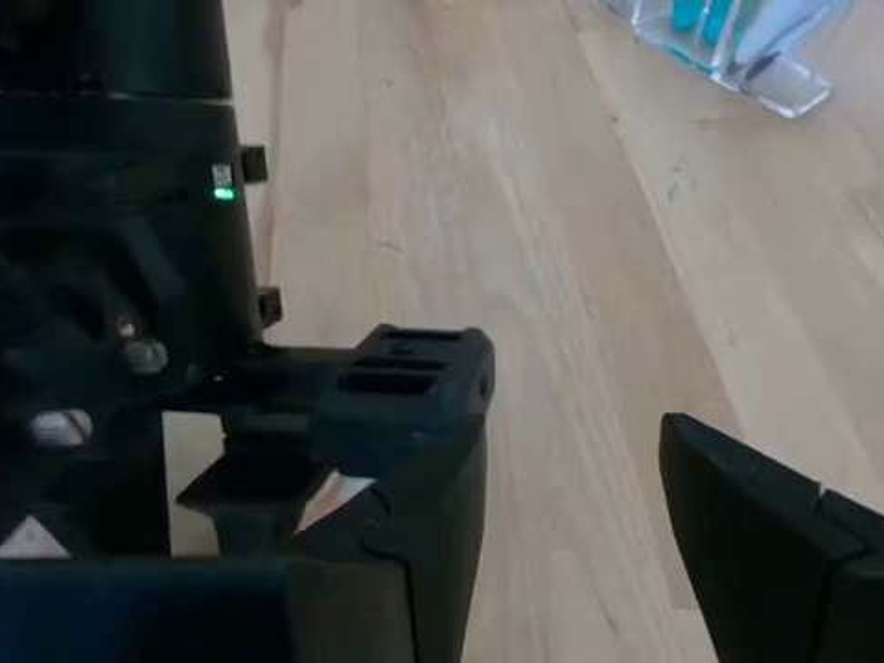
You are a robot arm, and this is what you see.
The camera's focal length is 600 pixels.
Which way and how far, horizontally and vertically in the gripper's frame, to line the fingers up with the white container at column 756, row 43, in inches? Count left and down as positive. -5.0, -3.7
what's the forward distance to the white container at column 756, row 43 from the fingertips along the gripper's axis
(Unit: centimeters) 28.0
